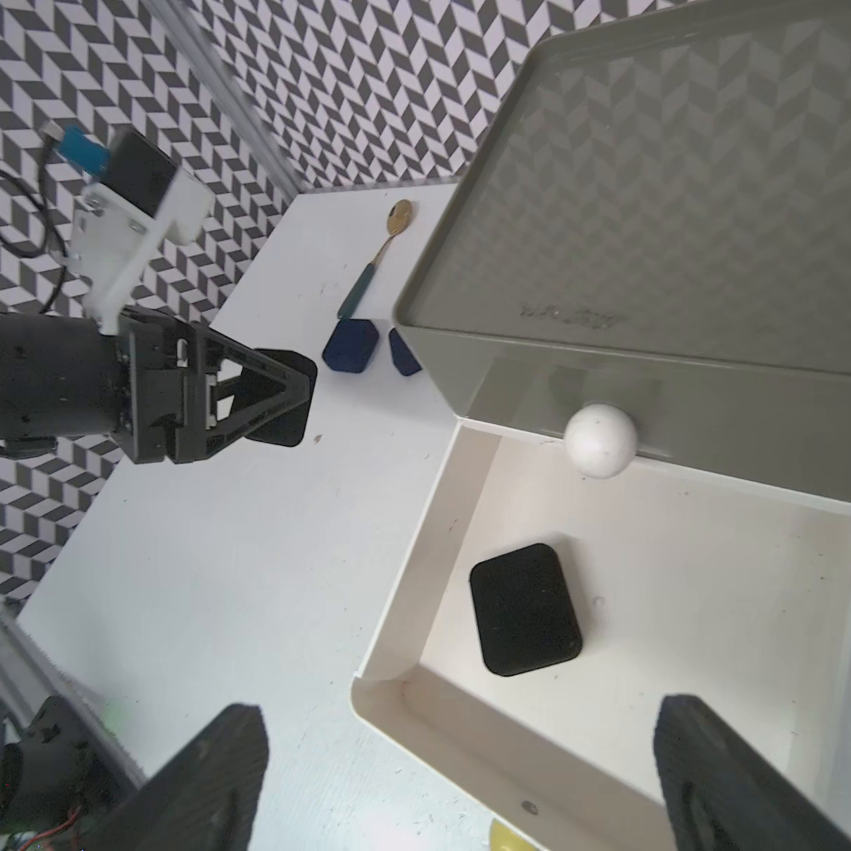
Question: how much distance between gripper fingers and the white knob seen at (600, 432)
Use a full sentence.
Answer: The distance from the fingertips to the white knob seen at (600, 432) is 11.9 cm.

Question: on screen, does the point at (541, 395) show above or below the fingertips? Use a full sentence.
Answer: The point at (541, 395) appears above the fingertips in the frame.

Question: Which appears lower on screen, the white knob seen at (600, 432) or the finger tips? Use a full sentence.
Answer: In the image, the finger tips appear lower than the white knob seen at (600, 432).

